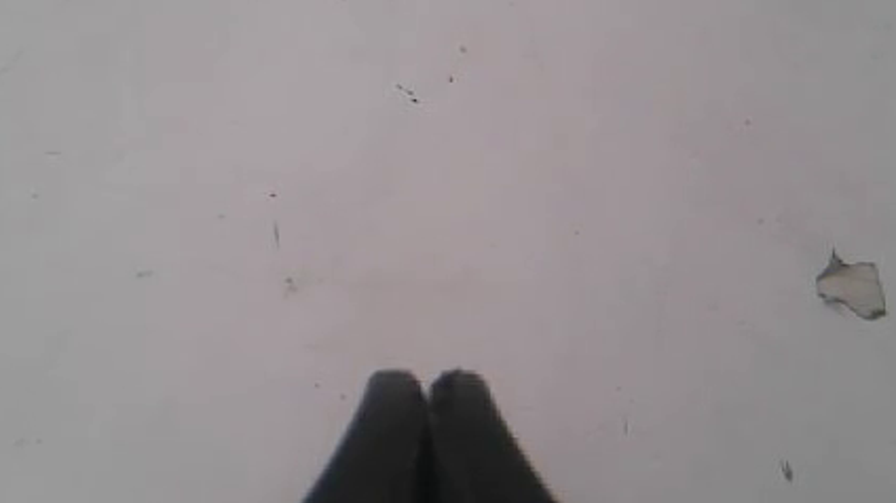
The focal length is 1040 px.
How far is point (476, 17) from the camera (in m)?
0.353
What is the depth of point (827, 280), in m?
0.307
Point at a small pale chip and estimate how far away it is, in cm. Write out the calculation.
Pixel: (850, 284)
Endpoints: (820, 271), (885, 298)
Size in the image = √((885 - 820)² + (298 - 271)²) = 70 px
True size ≈ 2.0 cm
Distance = focal length × true size / size in the image = 1040 × 2.0 / 70 = 29.7 cm
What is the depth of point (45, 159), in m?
0.279
